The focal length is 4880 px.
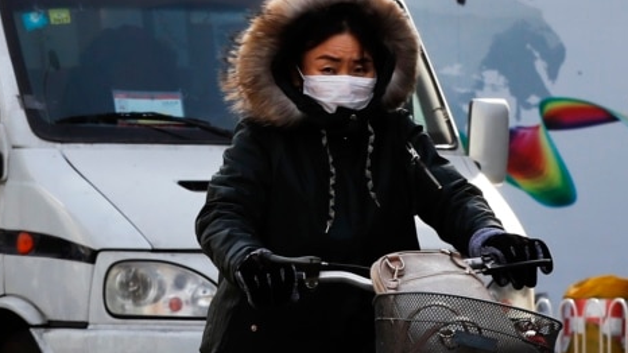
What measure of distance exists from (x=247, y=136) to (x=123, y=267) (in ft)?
20.4

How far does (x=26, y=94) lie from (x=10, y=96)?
65 millimetres

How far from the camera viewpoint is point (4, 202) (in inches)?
725

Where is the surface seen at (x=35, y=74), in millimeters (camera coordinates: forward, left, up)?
(18692, 1067, 390)

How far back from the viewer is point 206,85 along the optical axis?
18.8 metres

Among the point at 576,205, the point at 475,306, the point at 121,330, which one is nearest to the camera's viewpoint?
the point at 475,306

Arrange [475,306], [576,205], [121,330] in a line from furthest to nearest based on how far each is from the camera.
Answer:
[576,205] > [121,330] > [475,306]

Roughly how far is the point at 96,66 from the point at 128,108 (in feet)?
0.99

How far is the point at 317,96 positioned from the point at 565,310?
27216mm

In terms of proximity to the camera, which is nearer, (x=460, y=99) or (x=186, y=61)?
(x=186, y=61)

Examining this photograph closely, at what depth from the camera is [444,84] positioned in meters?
43.2

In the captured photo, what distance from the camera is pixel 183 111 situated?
1860 centimetres

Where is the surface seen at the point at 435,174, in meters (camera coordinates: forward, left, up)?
(11.44, -0.29, 0.00)

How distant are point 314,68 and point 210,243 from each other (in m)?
0.67

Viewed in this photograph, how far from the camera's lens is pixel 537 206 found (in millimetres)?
43245

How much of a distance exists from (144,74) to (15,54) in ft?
1.66

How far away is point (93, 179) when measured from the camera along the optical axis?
17.8 meters

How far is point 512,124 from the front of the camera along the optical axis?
4292 centimetres

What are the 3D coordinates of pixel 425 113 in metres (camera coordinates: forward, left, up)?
(19.90, -0.45, 0.26)

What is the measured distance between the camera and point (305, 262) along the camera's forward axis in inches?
405

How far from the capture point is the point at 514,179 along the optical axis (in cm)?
4340

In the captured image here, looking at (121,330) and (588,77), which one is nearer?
(121,330)

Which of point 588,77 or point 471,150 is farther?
point 588,77
